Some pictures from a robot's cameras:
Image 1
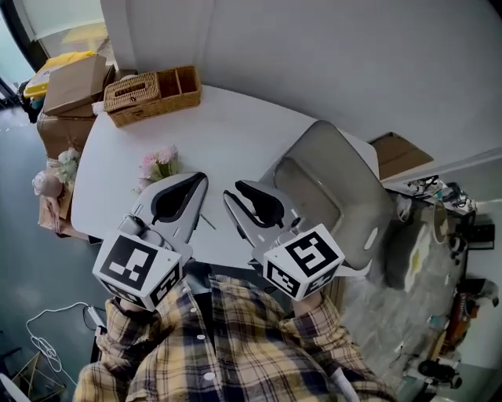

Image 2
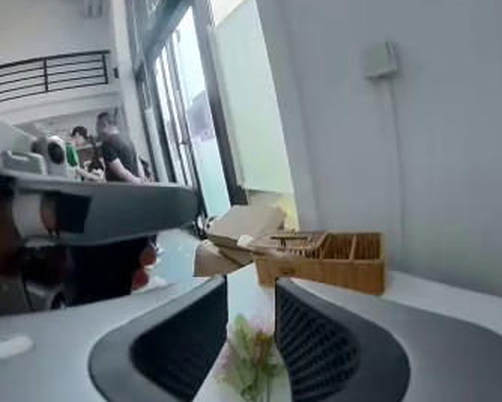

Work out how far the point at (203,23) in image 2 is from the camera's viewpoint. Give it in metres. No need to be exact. about 1.4 m
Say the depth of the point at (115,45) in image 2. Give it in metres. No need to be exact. about 3.2 m
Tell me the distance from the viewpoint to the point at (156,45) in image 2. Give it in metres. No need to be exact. about 2.3 m
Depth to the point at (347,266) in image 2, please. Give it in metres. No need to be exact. about 0.4 m
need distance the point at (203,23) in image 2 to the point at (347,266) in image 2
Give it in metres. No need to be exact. about 1.9 m
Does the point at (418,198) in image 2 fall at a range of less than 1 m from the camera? yes
